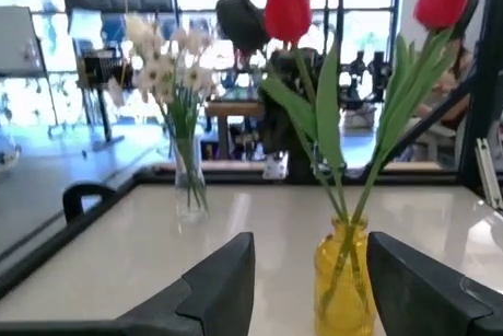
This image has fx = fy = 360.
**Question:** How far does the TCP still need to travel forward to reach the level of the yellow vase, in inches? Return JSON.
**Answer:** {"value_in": 7.3}

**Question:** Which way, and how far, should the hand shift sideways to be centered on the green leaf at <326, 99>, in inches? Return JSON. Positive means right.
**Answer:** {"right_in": 0.9}

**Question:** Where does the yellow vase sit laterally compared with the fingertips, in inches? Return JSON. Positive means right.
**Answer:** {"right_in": 2.2}

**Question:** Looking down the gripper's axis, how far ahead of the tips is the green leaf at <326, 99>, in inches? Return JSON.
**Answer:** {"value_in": 5.8}

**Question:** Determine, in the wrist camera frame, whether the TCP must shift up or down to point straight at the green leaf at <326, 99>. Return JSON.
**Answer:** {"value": "up"}

